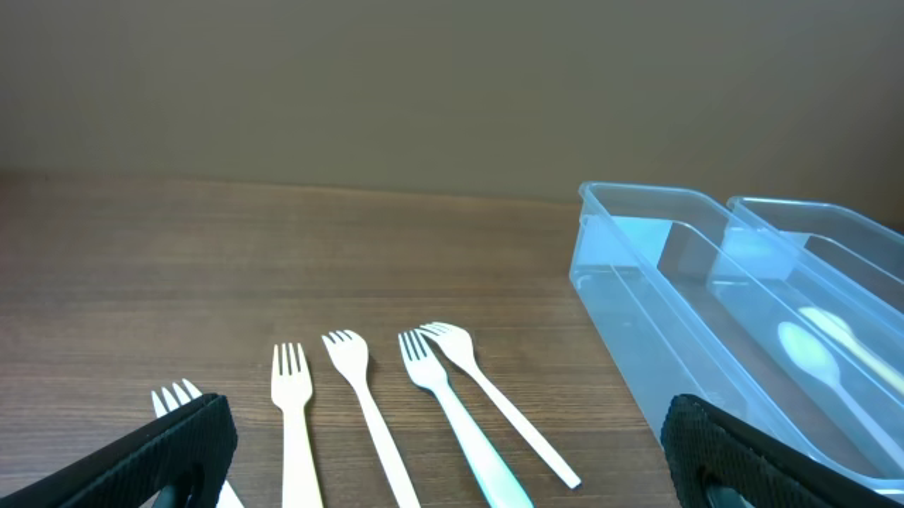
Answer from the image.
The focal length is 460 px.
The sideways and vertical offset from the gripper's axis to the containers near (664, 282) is 13.7 cm to the right and 7.4 cm down.
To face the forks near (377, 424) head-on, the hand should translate 4.8 cm to the left and 15.3 cm down.
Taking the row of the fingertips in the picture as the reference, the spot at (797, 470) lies below it.
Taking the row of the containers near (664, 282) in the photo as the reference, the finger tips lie below it.
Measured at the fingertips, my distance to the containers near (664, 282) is 24.4 cm.
